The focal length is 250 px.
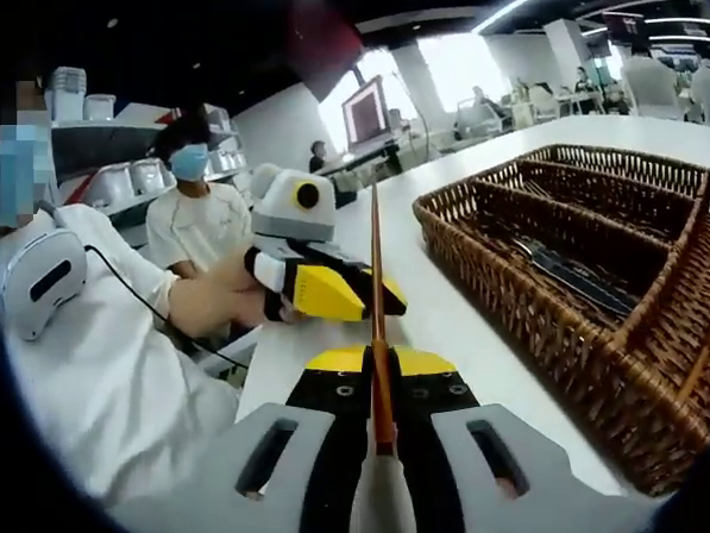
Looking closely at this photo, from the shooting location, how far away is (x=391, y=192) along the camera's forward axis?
0.570 metres

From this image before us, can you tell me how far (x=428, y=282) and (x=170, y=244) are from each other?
0.825 m

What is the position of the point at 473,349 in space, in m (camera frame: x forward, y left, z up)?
(0.135, -0.070, -0.052)

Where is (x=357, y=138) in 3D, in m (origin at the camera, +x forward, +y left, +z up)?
(0.937, -0.003, 0.521)

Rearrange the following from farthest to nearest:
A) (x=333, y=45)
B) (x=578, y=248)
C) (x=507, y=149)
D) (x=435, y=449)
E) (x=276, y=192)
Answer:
(x=333, y=45) > (x=507, y=149) > (x=276, y=192) > (x=578, y=248) > (x=435, y=449)

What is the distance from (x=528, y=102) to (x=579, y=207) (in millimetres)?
3933

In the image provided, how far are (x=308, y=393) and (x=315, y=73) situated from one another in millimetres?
1147

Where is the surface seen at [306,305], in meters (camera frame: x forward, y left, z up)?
(0.132, 0.026, -0.021)

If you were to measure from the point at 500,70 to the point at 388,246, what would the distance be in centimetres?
496.6

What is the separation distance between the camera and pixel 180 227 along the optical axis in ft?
2.301

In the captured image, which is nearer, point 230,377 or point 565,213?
point 565,213

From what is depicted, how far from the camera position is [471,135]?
2454 millimetres

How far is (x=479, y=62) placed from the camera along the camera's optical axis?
292.0cm

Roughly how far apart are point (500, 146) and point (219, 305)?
28.95 inches

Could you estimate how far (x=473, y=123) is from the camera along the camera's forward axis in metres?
2.463

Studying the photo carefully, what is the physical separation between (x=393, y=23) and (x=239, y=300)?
456.1cm

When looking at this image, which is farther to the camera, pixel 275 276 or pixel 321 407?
pixel 275 276

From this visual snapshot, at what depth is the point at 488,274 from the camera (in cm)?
13.4

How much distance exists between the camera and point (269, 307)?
219 mm

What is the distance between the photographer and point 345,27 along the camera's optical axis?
0.482 m

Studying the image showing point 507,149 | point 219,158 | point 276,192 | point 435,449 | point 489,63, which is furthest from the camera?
point 489,63

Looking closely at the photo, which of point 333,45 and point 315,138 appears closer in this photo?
point 333,45

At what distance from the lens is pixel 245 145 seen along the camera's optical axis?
142.04 inches
